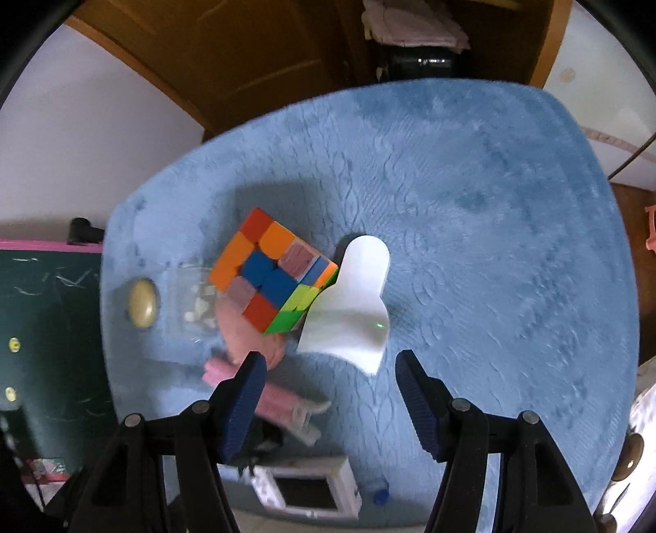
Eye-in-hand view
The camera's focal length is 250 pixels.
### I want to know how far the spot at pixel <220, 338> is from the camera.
199 mm.

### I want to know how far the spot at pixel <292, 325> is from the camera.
161 mm.

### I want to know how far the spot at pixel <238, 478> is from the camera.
186 mm.

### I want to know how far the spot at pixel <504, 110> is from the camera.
147 mm.

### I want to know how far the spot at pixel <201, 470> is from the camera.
45 mm.

